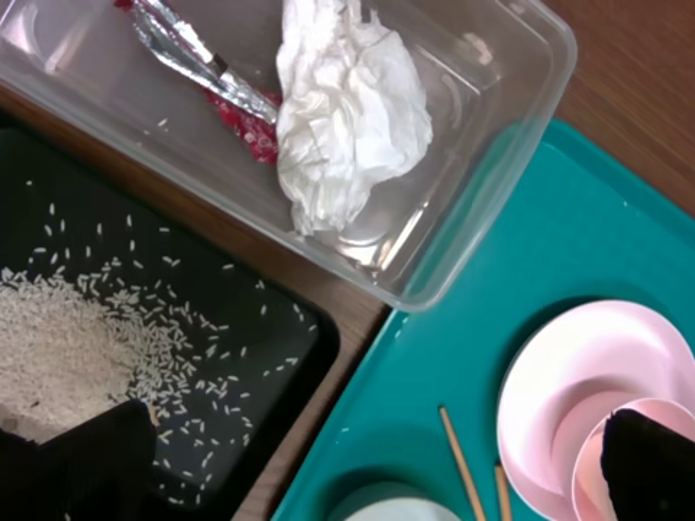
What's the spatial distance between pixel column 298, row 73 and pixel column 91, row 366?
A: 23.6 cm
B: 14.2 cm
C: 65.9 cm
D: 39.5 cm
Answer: A
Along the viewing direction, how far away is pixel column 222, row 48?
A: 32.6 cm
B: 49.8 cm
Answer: A
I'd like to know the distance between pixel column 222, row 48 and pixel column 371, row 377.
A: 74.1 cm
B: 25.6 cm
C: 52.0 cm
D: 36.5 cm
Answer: B
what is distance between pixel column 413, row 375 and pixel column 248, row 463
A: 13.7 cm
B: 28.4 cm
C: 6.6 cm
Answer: A
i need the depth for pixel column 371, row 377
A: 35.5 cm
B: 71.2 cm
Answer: A
